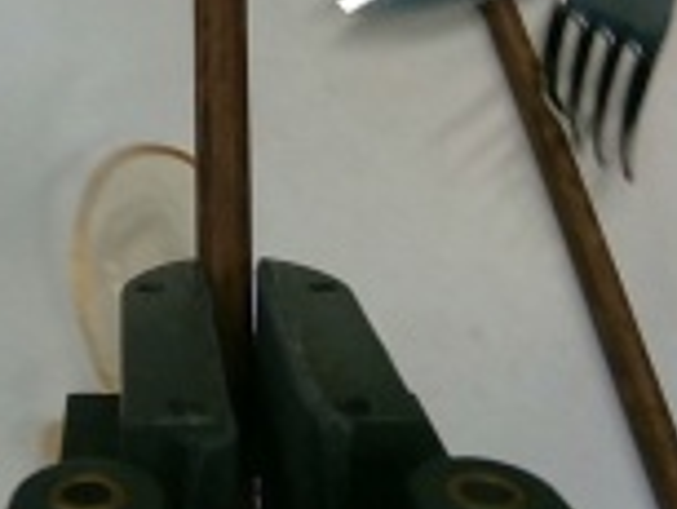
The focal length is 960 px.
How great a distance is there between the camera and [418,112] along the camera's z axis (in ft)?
0.663

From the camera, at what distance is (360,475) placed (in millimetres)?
72

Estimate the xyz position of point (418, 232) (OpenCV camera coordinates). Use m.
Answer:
(0.015, -0.004, 0.196)

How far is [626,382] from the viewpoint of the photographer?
0.657ft

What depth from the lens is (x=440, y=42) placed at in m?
0.207

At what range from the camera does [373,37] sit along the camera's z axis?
0.666 feet

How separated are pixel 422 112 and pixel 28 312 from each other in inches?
3.49

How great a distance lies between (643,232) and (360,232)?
58 mm

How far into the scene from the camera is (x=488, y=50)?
20.9cm

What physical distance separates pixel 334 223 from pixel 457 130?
3.3 cm

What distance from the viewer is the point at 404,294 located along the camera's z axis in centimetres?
19.3

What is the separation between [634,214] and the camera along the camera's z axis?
209 millimetres

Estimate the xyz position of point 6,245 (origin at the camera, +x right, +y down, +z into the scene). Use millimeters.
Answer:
(-63, -2, 175)

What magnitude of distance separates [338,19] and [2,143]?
0.073 m

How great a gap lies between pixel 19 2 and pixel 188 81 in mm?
38

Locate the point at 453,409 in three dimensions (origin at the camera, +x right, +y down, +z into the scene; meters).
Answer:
(0.021, 0.030, 0.191)

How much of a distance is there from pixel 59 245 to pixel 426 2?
0.288 feet

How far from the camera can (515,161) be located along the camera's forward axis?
0.205 metres
